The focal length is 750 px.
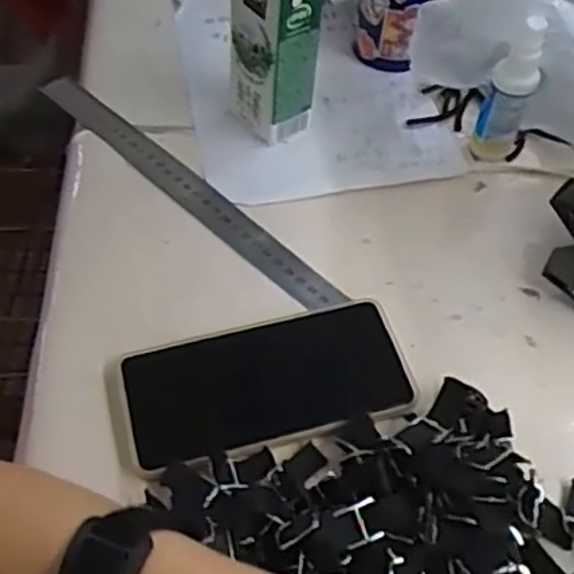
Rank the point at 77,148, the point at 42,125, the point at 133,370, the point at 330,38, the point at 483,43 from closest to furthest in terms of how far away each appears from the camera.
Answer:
the point at 133,370 < the point at 483,43 < the point at 77,148 < the point at 330,38 < the point at 42,125

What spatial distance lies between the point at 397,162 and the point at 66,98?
0.841 feet

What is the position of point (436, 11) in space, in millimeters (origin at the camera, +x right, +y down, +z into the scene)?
(97, -179, 486)

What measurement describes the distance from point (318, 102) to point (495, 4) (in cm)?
16.4

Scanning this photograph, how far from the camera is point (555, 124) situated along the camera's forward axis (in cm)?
54.7

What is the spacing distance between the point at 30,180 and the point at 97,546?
58.1 centimetres

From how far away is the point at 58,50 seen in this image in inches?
40.62

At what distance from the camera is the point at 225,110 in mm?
569

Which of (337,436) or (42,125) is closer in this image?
(337,436)

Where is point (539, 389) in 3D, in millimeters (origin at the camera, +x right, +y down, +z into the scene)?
(150, 61, 455)

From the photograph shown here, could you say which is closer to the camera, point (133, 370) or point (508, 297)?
point (133, 370)

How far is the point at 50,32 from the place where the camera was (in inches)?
40.91

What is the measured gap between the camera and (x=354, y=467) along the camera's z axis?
1.311 feet

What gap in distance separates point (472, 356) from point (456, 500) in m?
0.102

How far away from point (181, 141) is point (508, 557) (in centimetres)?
34.8

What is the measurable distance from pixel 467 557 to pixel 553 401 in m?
0.118

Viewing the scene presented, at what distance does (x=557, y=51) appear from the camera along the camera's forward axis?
1.627 feet

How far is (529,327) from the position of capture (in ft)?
1.583

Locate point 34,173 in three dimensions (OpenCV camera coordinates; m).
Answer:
(-0.280, -0.125, 0.822)

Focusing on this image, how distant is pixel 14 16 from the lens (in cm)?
105.2

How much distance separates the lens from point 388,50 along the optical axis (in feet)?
1.983

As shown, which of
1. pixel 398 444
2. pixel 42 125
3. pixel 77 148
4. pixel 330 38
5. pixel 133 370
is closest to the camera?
pixel 398 444

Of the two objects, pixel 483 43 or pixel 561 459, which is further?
pixel 483 43
